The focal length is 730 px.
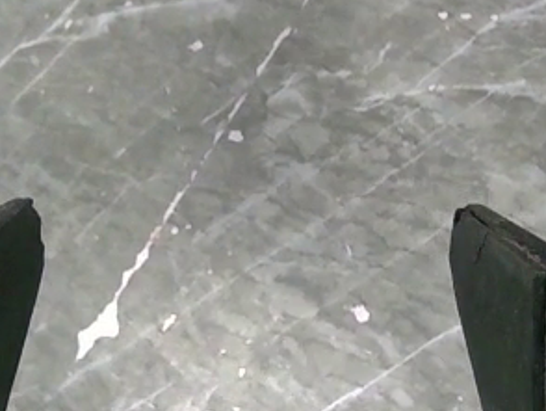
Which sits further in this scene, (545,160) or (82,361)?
(82,361)

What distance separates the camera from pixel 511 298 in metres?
0.12

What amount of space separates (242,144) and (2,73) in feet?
0.61

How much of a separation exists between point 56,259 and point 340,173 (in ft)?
0.59

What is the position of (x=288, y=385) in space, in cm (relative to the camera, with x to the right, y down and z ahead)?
(0.7, 8.4, 35.6)

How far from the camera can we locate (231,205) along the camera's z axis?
0.38 m

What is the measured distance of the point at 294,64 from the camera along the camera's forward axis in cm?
37.2

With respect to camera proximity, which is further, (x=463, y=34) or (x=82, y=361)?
(x=82, y=361)

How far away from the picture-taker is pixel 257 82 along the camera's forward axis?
14.99 inches

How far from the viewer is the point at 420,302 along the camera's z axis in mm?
333

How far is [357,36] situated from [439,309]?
0.449ft

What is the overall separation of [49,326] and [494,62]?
28.1cm

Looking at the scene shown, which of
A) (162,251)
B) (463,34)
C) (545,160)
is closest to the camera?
(545,160)

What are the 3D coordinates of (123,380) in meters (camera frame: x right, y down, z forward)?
(-0.079, 0.092, 0.398)

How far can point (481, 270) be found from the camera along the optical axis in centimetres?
12.9

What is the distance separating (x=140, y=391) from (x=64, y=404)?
2.04 inches

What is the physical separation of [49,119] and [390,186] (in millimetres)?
220

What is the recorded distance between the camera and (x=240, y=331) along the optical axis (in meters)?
0.37

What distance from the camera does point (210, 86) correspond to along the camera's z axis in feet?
1.29

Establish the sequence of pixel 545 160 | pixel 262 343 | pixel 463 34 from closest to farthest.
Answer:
pixel 545 160 → pixel 463 34 → pixel 262 343

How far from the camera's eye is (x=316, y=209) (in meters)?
0.36

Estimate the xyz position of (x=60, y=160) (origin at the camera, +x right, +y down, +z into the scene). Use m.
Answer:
(-0.127, -0.027, 0.434)

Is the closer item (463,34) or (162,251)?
(463,34)
